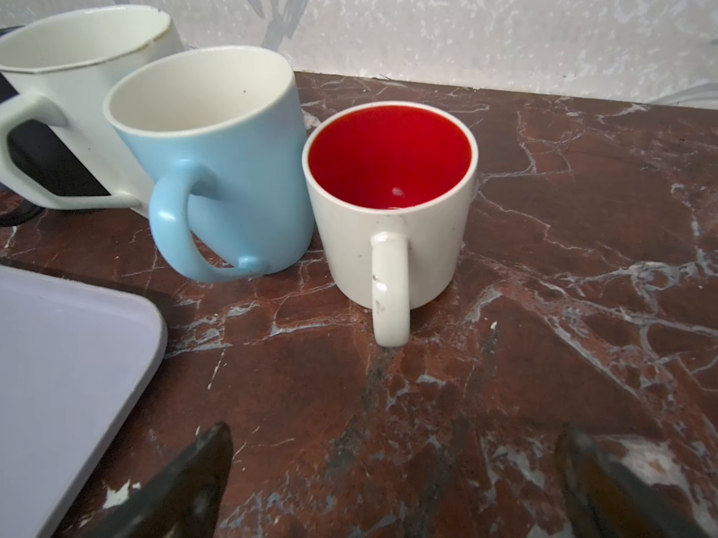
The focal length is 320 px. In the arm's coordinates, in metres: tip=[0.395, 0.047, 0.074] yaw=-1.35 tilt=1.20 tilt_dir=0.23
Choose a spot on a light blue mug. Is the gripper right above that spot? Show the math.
Light blue mug: at (205, 112)
Where the gripper would land: (395, 480)
Error right in the image ≈ -0.110 m
Error up in the image ≈ 0.154 m
Image right, in the arm's axes = (cos(yaw), sin(yaw)) = (cos(-1.35), sin(-1.35)) = (0.219, -0.976)
Image up, in the arm's axes = (-sin(yaw), cos(yaw)) = (0.976, 0.219)
Move = error right · image right + error up · image up = -0.110 · (0.219, -0.976) + 0.154 · (0.976, 0.219) = (0.126, 0.141) m
Target = tip + move = (0.395, 0.047) + (0.126, 0.141) = (0.521, 0.188) m
Distance to move = √(0.126² + 0.141²) = 0.189 m
Lined up (within 0.02 m)? 0.189 ≥ 0.02, so no
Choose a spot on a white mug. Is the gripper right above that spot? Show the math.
White mug: at (390, 156)
Where the gripper would land: (395, 480)
Error right in the image ≈ -0.003 m
Error up in the image ≈ 0.147 m
Image right, in the arm's axes = (cos(yaw), sin(yaw)) = (cos(-1.35), sin(-1.35)) = (0.219, -0.976)
Image up, in the arm's axes = (-sin(yaw), cos(yaw)) = (0.976, 0.219)
Move = error right · image right + error up · image up = -0.003 · (0.219, -0.976) + 0.147 · (0.976, 0.219) = (0.143, 0.035) m
Target = tip + move = (0.395, 0.047) + (0.143, 0.035) = (0.538, 0.082) m
Distance to move = √(0.143² + 0.035²) = 0.147 m
Lined up (within 0.02 m)? 0.147 ≥ 0.02, so no
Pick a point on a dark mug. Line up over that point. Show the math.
Dark mug: at (36, 156)
Where the gripper would land: (395, 480)
Error right in the image ≈ -0.241 m
Error up in the image ≈ 0.161 m
Image right, in the arm's axes = (cos(yaw), sin(yaw)) = (cos(-1.35), sin(-1.35)) = (0.219, -0.976)
Image up, in the arm's axes = (-sin(yaw), cos(yaw)) = (0.976, 0.219)
Move = error right · image right + error up · image up = -0.241 · (0.219, -0.976) + 0.161 · (0.976, 0.219) = (0.104, 0.270) m
Target = tip + move = (0.395, 0.047) + (0.104, 0.270) = (0.499, 0.317) m
Distance to move = √(0.104² + 0.270²) = 0.289 m
Lined up before moving (within 0.02 m)? 0.289 ≥ 0.02, so no
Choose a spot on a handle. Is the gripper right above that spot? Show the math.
Handle: at (11, 116)
Where the gripper would land: (395, 480)
Error right in the image ≈ -0.172 m
Error up in the image ≈ 0.111 m
Image right, in the arm's axes = (cos(yaw), sin(yaw)) = (cos(-1.35), sin(-1.35)) = (0.219, -0.976)
Image up, in the arm's axes = (-sin(yaw), cos(yaw)) = (0.976, 0.219)
Move = error right · image right + error up · image up = -0.172 · (0.219, -0.976) + 0.111 · (0.976, 0.219) = (0.071, 0.192) m
Target = tip + move = (0.395, 0.047) + (0.071, 0.192) = (0.466, 0.239) m
Distance to move = √(0.071² + 0.192²) = 0.205 m
Lined up (within 0.02 m)? 0.205 ≥ 0.02, so no
